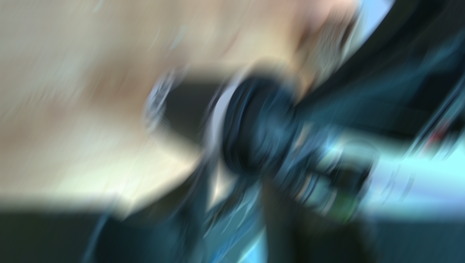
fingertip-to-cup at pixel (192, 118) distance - 0.044m
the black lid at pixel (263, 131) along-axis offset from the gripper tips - 0.015m
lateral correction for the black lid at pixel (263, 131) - right
